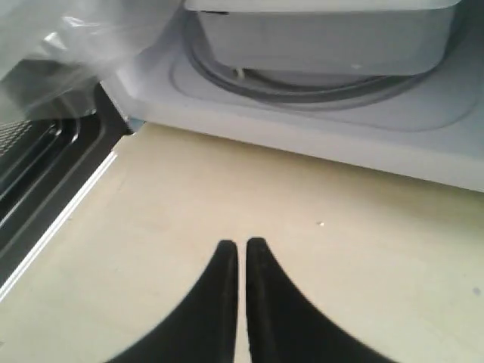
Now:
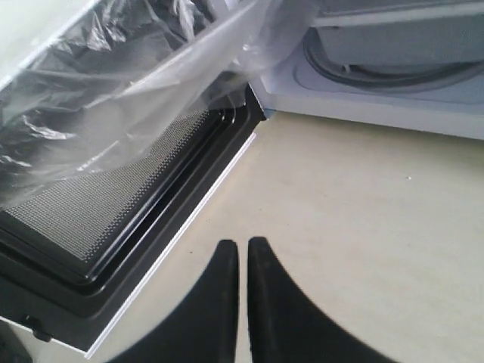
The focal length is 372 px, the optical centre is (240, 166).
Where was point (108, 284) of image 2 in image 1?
out of view
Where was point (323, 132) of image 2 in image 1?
[209, 156]
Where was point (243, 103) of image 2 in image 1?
[92, 112]
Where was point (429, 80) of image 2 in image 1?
[345, 96]
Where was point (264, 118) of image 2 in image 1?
[129, 131]
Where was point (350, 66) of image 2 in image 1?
[244, 70]
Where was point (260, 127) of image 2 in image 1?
[123, 144]
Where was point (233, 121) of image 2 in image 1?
[75, 137]
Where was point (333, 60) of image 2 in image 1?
[222, 59]
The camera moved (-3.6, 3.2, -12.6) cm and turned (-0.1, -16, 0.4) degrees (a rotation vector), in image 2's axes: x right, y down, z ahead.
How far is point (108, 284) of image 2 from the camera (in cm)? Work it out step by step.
Match in image 1: out of view, so can't triangulate
Estimated depth ≈ 38.1 cm
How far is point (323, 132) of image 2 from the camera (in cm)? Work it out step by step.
Match in image 1: (209, 156)
Lens distortion: small
Corrected for the turn = (209, 156) rotated by (0.1, 16, -0.4) degrees = (314, 155)
Parallax in y = 155 − 132 = 23 px
Pixels from centre = 155 − 166 = -11 px
Depth = (focal length × move down − pixels from centre × move ahead) ÷ parallax = (372 × 3.2 − (-11) × (-12.6)) ÷ 23 = (1190.4 − 138.6) ÷ 23 = 1051.8 ÷ 23 = 45.7 cm
